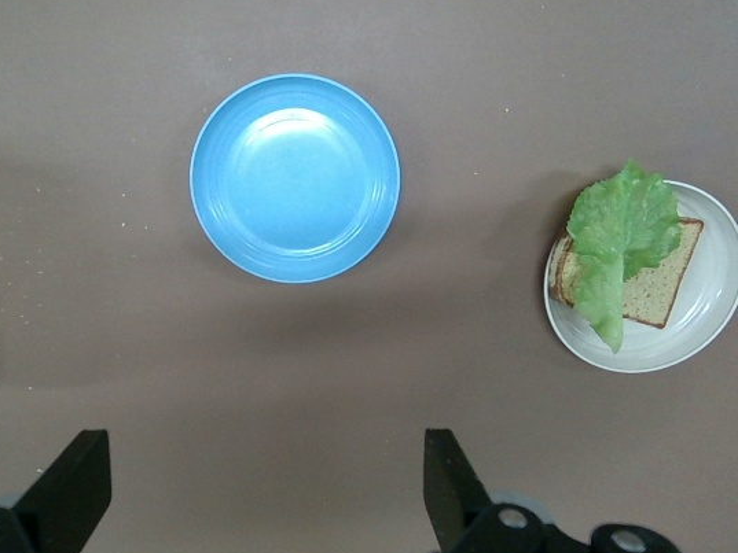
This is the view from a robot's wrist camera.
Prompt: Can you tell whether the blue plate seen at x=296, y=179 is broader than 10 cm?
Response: Yes

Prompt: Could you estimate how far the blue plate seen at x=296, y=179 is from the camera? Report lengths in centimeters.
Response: 52.0 cm

